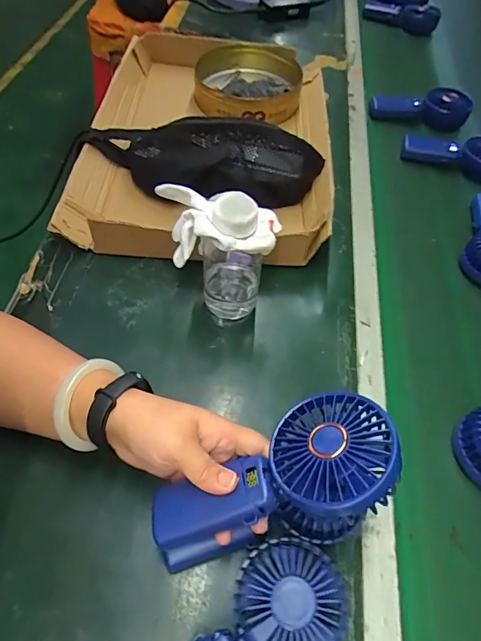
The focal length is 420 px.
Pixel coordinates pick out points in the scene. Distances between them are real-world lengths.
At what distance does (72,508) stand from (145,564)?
0.269ft

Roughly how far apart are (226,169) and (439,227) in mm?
329

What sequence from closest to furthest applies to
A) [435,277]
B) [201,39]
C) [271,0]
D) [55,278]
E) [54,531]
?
[54,531], [55,278], [435,277], [201,39], [271,0]

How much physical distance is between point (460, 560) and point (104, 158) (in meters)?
0.650

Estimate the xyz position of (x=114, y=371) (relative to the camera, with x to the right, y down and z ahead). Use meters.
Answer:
(-0.109, 0.044, 0.365)

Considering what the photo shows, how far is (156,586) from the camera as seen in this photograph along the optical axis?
347 mm

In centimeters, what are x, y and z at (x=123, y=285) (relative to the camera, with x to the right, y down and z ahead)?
(-14.4, -4.3, 51.7)

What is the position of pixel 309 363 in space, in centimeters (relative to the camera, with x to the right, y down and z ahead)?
(7.8, 4.8, 47.8)

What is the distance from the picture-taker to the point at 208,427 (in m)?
0.314

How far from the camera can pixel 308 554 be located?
0.327 metres

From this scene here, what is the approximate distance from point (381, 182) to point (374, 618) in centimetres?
60.6

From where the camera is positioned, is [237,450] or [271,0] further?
[271,0]

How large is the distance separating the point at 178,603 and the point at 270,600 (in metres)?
0.084

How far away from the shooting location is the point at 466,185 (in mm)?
690

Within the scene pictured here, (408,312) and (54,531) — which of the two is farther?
(408,312)

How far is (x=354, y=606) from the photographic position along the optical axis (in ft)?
1.137

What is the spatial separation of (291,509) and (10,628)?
0.769 ft

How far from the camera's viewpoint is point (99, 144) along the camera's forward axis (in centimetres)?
61.5

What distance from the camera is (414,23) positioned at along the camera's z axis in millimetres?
1018

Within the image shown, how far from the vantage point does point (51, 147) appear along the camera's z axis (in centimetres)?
159.1

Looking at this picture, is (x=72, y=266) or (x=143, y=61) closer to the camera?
(x=72, y=266)

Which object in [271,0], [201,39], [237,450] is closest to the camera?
[237,450]

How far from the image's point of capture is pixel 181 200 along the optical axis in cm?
42.7
